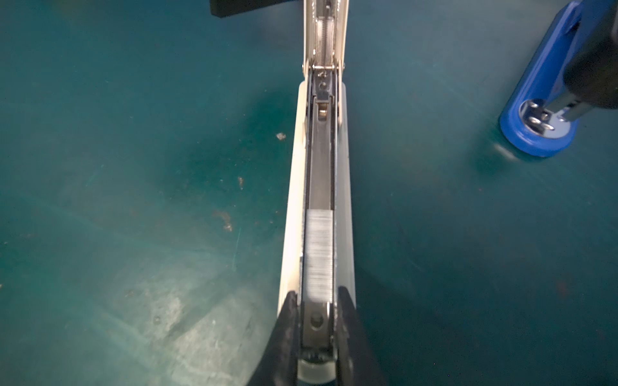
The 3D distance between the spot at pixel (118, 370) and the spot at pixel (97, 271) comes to 4.8cm.
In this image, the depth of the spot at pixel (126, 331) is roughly 10.5cm.
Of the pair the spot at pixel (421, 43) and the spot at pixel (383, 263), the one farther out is the spot at pixel (421, 43).
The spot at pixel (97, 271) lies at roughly 11.7cm from the camera.
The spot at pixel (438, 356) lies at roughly 9.7cm from the camera.
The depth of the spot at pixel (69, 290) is 11.3cm.
